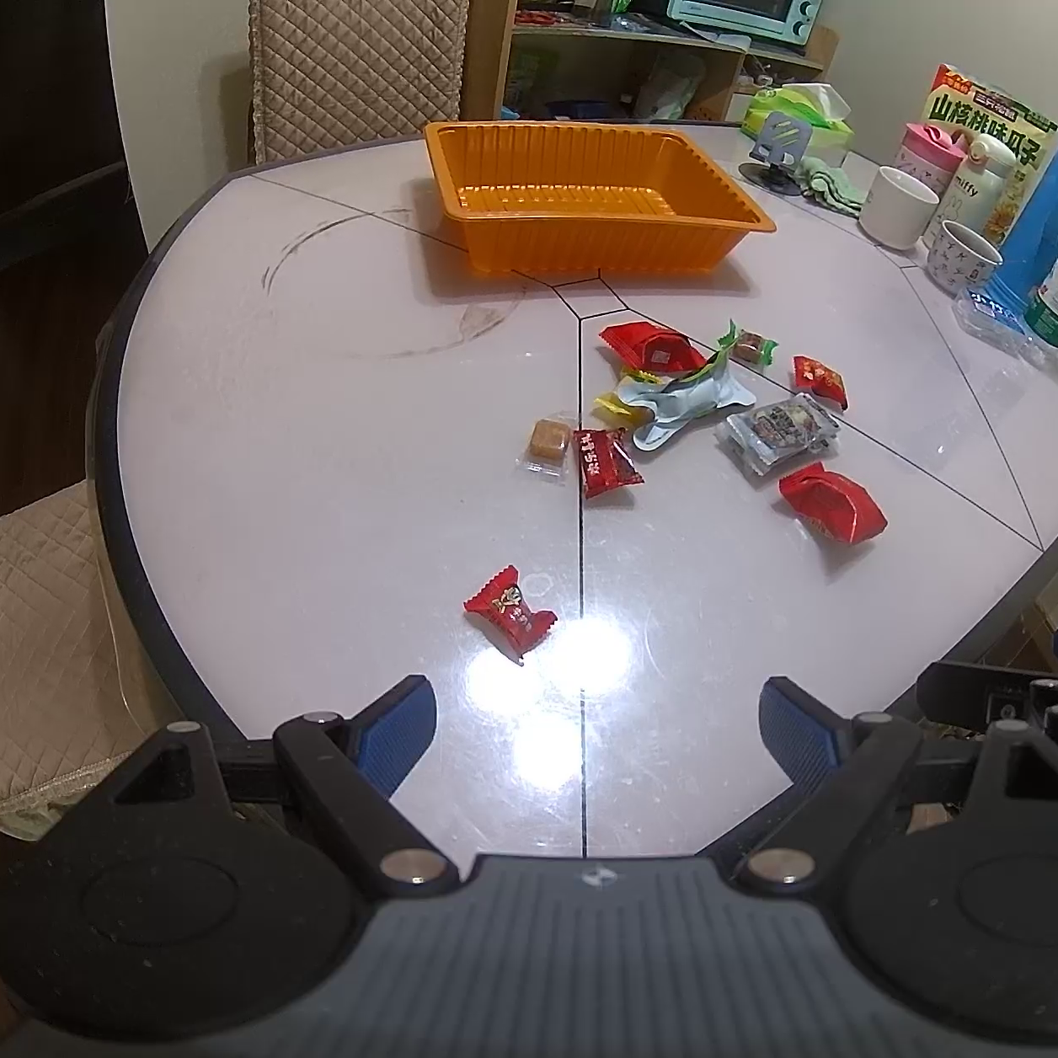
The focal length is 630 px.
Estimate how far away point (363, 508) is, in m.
0.333
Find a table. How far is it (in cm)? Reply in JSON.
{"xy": [278, 472], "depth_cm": 33.4}
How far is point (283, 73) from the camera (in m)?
0.825
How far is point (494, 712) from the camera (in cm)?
28.7
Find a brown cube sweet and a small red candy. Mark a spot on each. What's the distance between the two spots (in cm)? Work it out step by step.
Brown cube sweet: at (549, 443), depth ≈ 36.3 cm
Small red candy: at (510, 611), depth ≈ 29.6 cm
Gap in the image plane ≈ 9.1 cm
Depth gap = 36.3 - 29.6 = 6.7 cm
Straight-line distance = √(gap in the image plane² + depth gap²) = √(9.1² + 6.7²) = 11.3 cm
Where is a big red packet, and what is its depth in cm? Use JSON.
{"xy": [834, 504], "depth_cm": 36.6}
